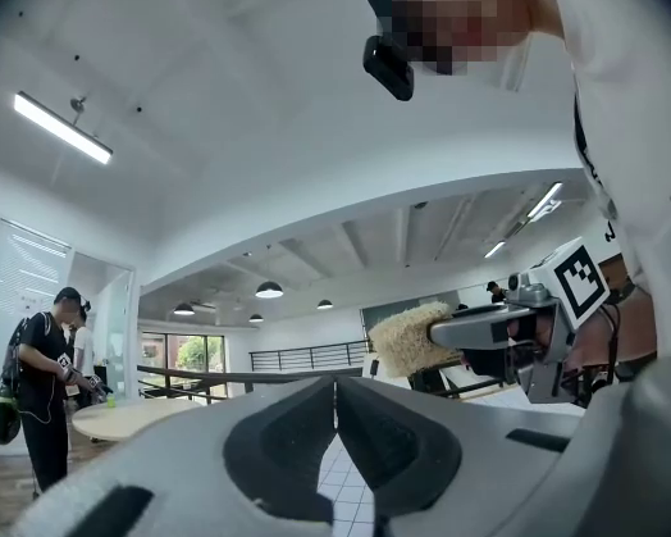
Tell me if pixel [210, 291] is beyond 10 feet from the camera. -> yes
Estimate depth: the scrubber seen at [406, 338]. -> Looking through the camera, the scrubber seen at [406, 338] is about 0.6 feet away.
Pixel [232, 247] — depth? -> The camera sees pixel [232, 247] at a depth of 5.7 feet.
